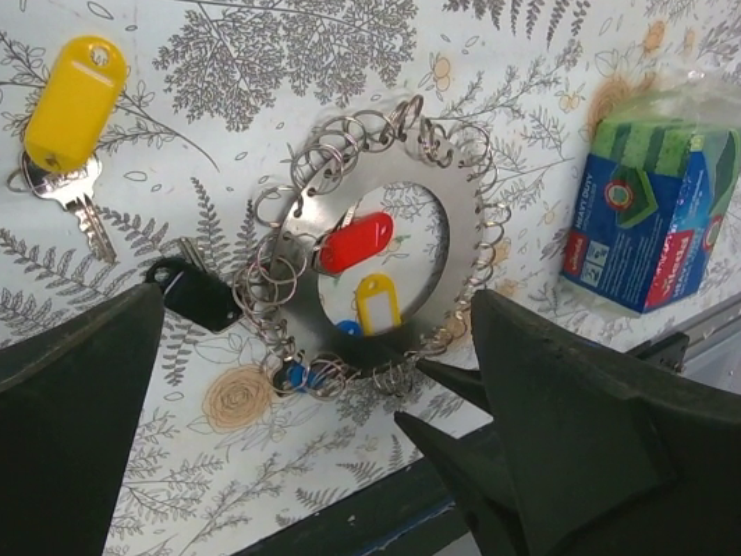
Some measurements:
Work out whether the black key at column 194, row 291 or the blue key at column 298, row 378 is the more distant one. blue key
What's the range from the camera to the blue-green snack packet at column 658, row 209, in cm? 32.4
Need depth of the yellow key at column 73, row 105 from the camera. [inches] 7.2
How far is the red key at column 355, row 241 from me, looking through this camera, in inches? 10.7
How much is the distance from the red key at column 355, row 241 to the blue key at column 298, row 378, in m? 0.079
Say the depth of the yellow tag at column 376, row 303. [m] 0.303
